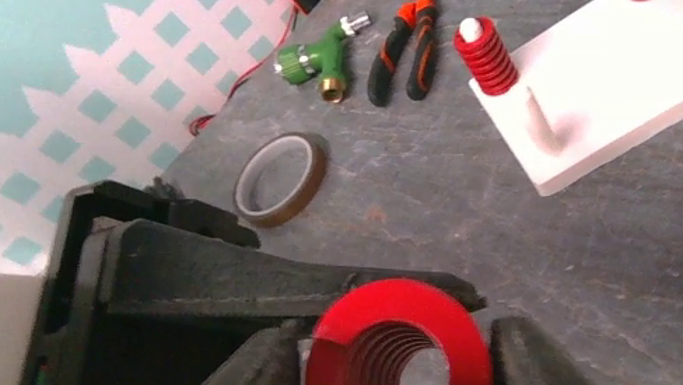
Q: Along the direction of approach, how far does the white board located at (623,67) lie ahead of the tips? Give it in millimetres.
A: 269mm
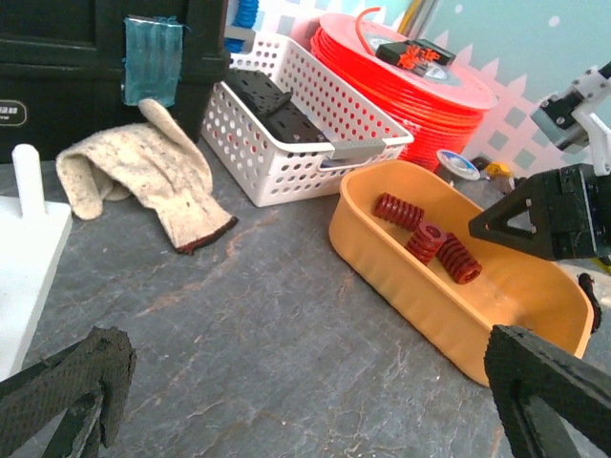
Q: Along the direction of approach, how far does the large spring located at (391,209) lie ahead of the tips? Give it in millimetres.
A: 331mm
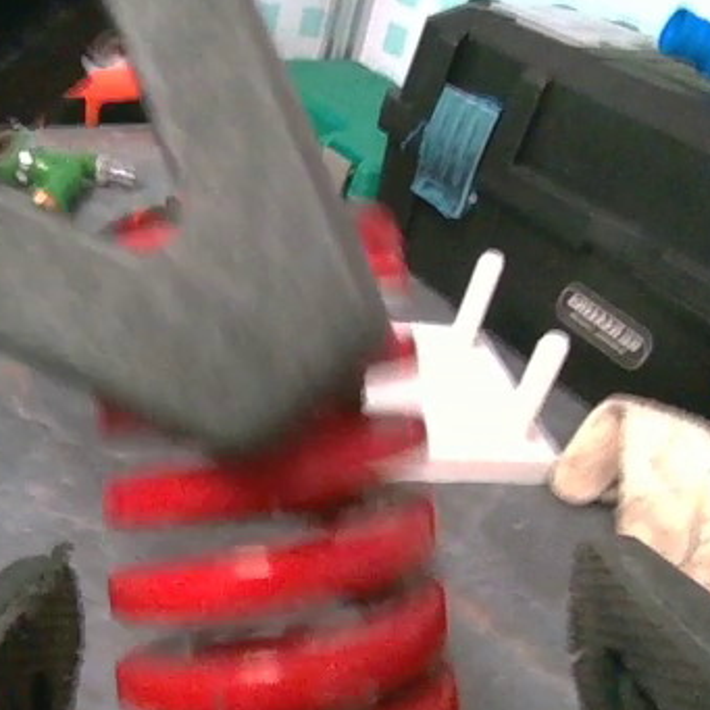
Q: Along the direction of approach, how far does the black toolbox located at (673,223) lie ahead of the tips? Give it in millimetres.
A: 311mm
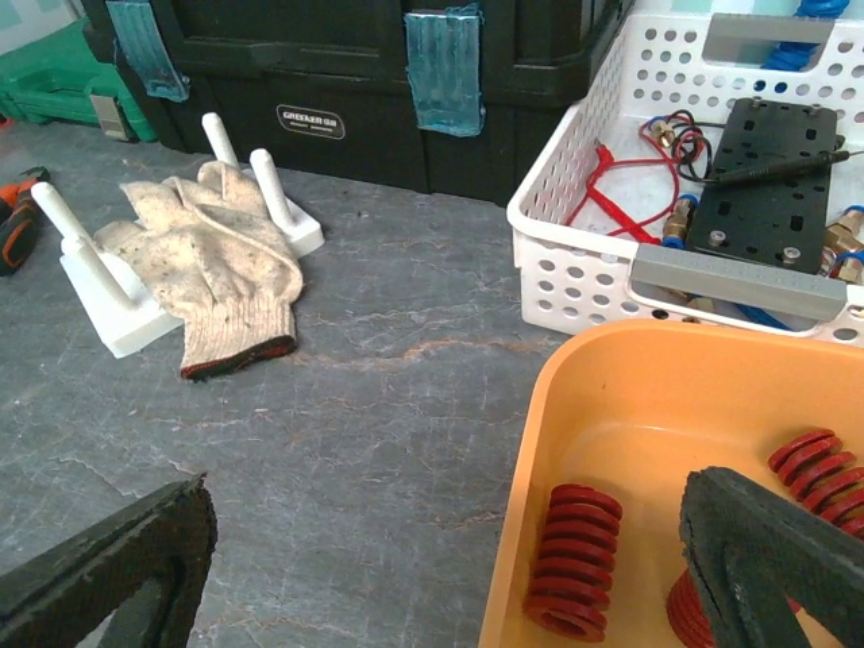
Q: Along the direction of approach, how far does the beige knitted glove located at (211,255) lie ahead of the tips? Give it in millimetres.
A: 252mm
